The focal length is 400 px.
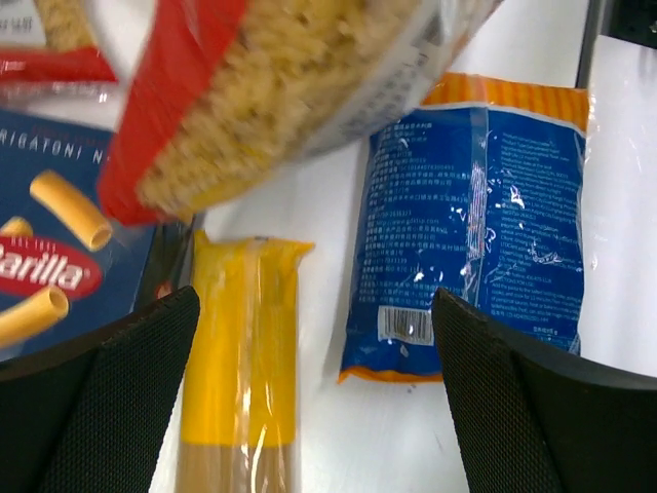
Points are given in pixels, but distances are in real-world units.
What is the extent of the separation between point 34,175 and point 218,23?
21.2 centimetres

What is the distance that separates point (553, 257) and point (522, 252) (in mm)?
26

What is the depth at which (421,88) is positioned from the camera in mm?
145

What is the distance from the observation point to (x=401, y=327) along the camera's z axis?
10.41 inches

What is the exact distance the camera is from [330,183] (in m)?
0.334

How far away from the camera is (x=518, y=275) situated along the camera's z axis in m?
0.269

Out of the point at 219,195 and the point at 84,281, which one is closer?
the point at 219,195

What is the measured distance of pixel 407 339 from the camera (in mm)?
264

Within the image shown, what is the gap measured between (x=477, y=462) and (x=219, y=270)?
22.0cm

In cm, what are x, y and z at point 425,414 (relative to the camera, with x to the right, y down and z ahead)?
(7.2, 12.1, 29.6)

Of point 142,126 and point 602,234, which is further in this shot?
point 602,234

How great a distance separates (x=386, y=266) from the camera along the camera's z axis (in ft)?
0.911

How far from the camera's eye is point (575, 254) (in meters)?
0.283

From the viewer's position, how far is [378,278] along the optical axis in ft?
0.913

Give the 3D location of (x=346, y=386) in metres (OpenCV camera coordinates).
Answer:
(0.013, 0.101, 0.298)

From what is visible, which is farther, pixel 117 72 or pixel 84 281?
pixel 117 72

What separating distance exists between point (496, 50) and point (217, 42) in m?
0.343
